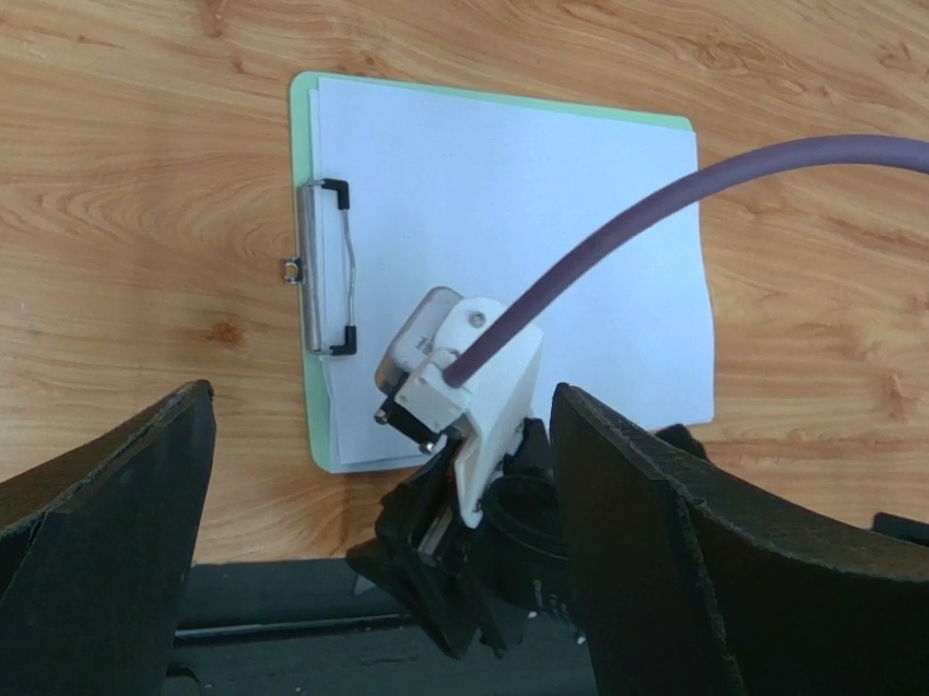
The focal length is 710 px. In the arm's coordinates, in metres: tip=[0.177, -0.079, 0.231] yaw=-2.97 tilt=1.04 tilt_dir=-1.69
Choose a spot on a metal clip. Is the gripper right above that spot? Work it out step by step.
Metal clip: pixel (328, 264)
Going straight down, the gripper lands at: (185, 387)
Gap right in the image ≈ 0.073 m
Gap up in the image ≈ 0.066 m
Image right, in the arm's axes = (cos(yaw), sin(yaw)) = (cos(-2.97), sin(-2.97)) = (-0.985, -0.171)
Image up, in the arm's axes = (-sin(yaw), cos(yaw)) = (0.171, -0.985)
Move = gap right × image right + gap up × image up = 0.073 × (-0.985, -0.171) + 0.066 × (0.171, -0.985) = (-0.061, -0.077) m
Target = tip + move = (0.177, -0.079) + (-0.061, -0.077) = (0.116, -0.156) m
Length of the move = √((-0.061)² + (-0.077)²) = 0.098 m
Lined up (within 0.02 m)? 0.098 ≥ 0.02, so no
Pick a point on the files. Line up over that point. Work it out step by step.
Files: pixel (515, 242)
Going straight down, the gripper lands at: (185, 387)
Gap right in the image ≈ 0.199 m
Gap up in the image ≈ 0.092 m
Image right, in the arm's axes = (cos(yaw), sin(yaw)) = (cos(-2.97), sin(-2.97)) = (-0.985, -0.171)
Image up, in the arm's axes = (-sin(yaw), cos(yaw)) = (0.171, -0.985)
Move = gap right × image right + gap up × image up = 0.199 × (-0.985, -0.171) + 0.092 × (0.171, -0.985) = (-0.180, -0.125) m
Target = tip + move = (0.177, -0.079) + (-0.180, -0.125) = (-0.003, -0.204) m
Length of the move = √((-0.180)² + (-0.125)²) = 0.219 m
Lined up before the move (within 0.02 m)? 0.219 ≥ 0.02, so no
